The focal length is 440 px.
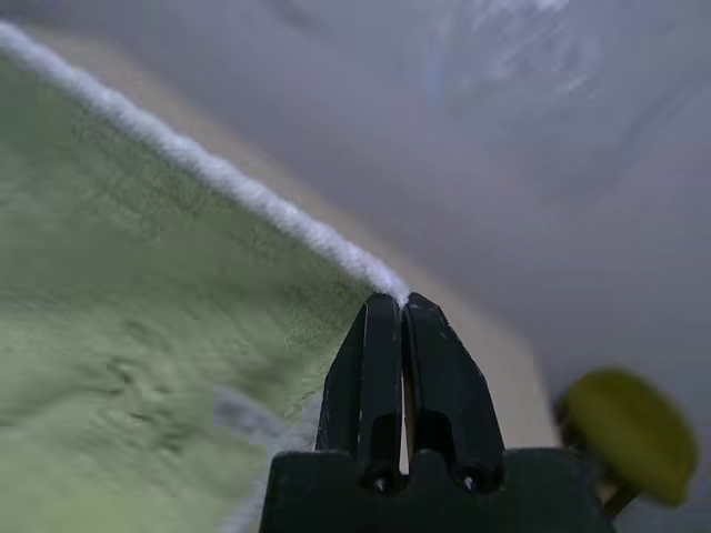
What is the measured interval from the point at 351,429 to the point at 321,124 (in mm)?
1206

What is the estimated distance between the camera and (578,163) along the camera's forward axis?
1066mm

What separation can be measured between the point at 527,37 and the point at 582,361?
86.5cm

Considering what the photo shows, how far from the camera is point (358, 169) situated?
1222mm

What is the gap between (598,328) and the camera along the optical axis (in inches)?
46.87

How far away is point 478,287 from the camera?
1247 millimetres

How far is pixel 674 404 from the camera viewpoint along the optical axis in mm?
1204

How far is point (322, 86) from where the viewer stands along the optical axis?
1.17 metres

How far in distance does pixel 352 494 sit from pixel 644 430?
4.421 feet

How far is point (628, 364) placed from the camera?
1.20 metres

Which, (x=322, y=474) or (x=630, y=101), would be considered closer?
(x=322, y=474)

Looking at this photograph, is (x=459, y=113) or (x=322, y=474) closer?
(x=322, y=474)

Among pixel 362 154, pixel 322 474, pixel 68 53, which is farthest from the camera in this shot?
pixel 362 154

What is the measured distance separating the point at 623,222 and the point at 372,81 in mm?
722

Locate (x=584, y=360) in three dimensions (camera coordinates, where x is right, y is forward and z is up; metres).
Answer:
(0.660, 1.232, -0.263)

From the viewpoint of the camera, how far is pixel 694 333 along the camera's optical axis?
112.4 centimetres

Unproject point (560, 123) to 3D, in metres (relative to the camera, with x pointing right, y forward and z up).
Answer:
(0.503, 1.049, 0.343)
